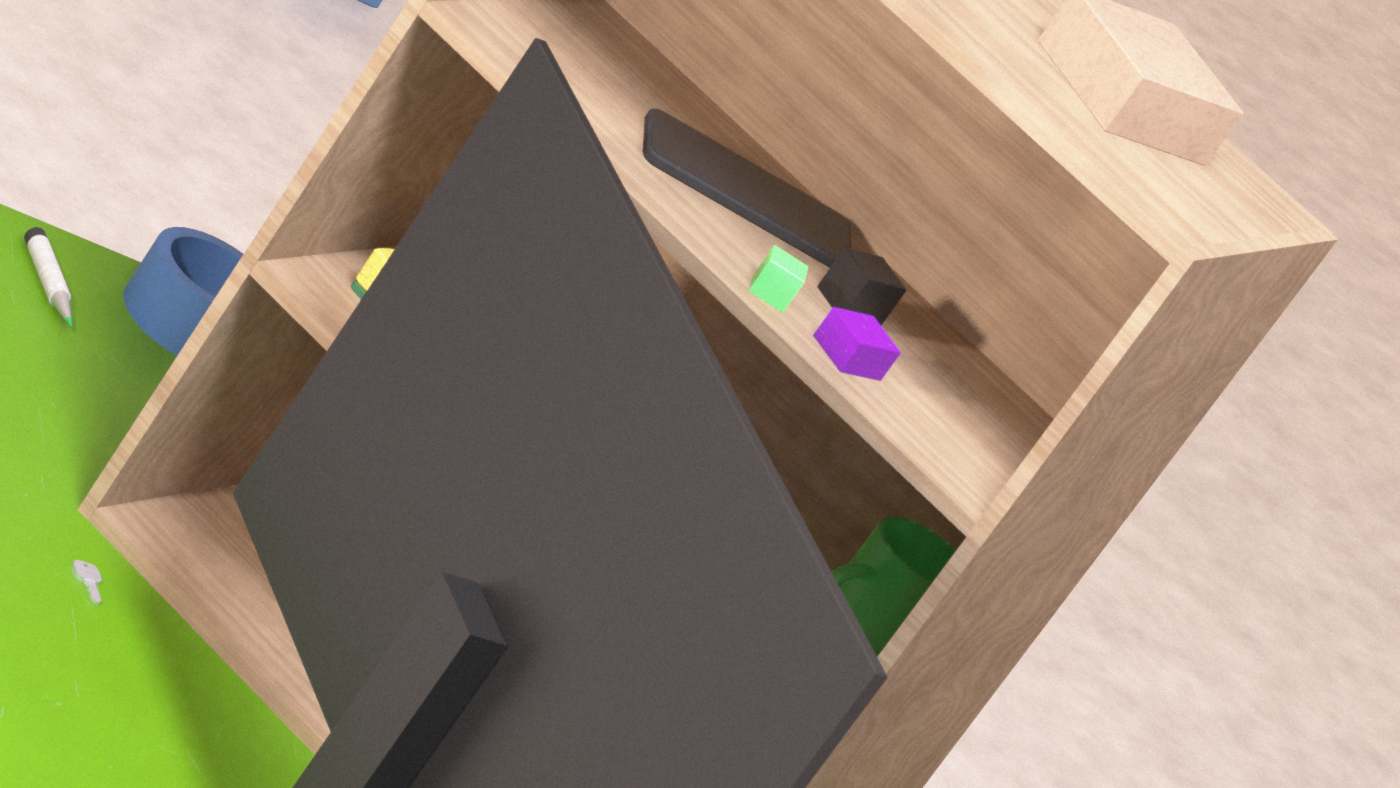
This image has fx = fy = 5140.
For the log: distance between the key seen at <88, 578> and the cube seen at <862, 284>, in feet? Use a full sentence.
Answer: The estimated distance from the cube seen at <862, 284> to the key seen at <88, 578> is 1.7 feet.
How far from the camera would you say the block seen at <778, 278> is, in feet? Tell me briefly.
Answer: The depth of the block seen at <778, 278> is 9.9 feet.
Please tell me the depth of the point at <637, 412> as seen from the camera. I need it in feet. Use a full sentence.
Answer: The estimated depth of the point at <637, 412> from the camera is 9.2 feet.
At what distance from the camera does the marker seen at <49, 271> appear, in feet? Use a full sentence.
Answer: From where the picture was taken, the marker seen at <49, 271> is about 11.5 feet away.
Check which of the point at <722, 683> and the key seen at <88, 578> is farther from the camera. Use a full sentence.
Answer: In this photo, of the point at <722, 683> and the key seen at <88, 578>, the more distant one is the key seen at <88, 578>.
